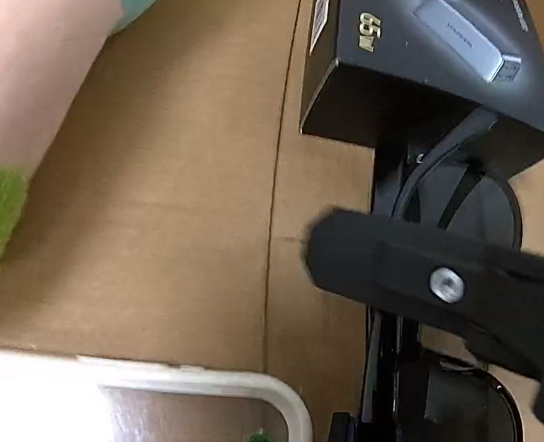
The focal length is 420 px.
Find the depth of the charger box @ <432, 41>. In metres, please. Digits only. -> 0.143
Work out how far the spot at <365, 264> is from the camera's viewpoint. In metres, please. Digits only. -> 0.082
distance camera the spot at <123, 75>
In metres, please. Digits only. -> 0.160
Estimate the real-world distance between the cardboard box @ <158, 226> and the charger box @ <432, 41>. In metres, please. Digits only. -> 0.119
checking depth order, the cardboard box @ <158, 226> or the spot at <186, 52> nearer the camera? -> cardboard box @ <158, 226>
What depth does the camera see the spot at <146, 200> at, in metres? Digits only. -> 0.145
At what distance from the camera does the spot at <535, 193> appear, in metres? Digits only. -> 0.193
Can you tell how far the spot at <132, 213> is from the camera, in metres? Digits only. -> 0.142
